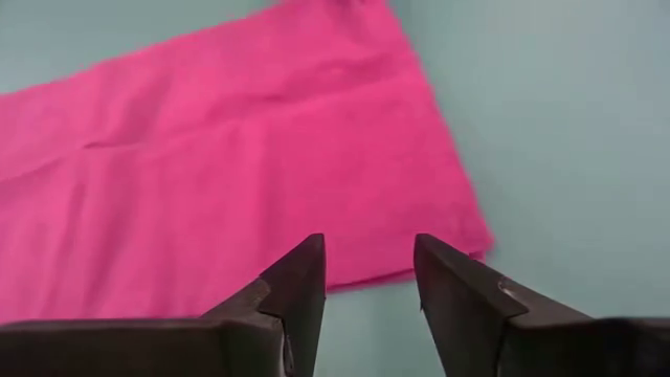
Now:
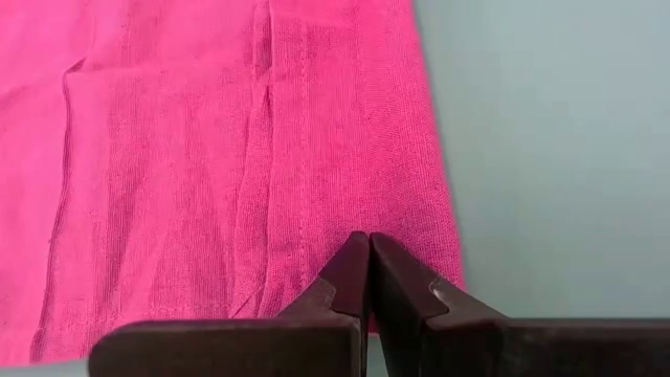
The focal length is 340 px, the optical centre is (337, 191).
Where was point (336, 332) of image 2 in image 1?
on the gripper
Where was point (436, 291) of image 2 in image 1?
on the gripper
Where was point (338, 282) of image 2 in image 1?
on the gripper
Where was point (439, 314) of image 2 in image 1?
on the gripper
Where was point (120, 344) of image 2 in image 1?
on the gripper
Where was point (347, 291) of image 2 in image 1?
on the gripper
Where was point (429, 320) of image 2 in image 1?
on the gripper
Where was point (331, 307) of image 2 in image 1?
on the gripper
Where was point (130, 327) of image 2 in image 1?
on the gripper
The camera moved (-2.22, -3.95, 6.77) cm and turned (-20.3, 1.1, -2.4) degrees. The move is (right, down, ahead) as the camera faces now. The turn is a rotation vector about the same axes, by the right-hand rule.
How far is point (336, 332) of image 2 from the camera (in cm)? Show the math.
Match in image 1: it moves with the camera, so can't triangulate
Depth by eye ~ 3.5 cm
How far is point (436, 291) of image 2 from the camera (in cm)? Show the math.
Match in image 1: it moves with the camera, so can't triangulate
Depth by eye ~ 6.7 cm
